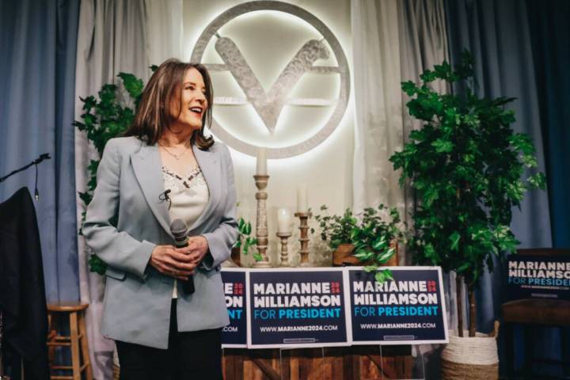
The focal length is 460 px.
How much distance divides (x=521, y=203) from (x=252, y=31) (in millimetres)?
2180

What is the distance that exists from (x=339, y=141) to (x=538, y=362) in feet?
6.50

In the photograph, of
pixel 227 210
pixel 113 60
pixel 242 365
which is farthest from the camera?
pixel 113 60

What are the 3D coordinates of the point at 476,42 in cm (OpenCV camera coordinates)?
(133, -102, 318)

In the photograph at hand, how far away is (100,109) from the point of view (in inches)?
104

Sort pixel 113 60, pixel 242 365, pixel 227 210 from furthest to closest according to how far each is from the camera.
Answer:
pixel 113 60
pixel 242 365
pixel 227 210

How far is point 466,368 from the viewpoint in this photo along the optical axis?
8.21ft

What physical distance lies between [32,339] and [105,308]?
1.03 metres

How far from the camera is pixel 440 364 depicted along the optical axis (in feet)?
8.74

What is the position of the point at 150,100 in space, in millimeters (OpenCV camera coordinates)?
(-354, -235, 1210)

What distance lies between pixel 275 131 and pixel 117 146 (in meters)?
2.03

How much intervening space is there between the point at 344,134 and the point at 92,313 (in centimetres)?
197

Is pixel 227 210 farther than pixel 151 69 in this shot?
No

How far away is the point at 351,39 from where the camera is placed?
324 centimetres

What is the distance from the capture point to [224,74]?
311cm

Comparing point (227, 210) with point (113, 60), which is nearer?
point (227, 210)

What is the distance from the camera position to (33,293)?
1.88 metres

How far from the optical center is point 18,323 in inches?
72.7

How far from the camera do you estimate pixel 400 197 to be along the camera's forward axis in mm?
3018

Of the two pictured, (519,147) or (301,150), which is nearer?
(519,147)

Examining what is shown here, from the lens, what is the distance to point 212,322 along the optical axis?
1.09 meters

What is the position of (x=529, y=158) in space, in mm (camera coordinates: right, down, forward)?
(1342, -172, 2518)

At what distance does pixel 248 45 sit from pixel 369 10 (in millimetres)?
859
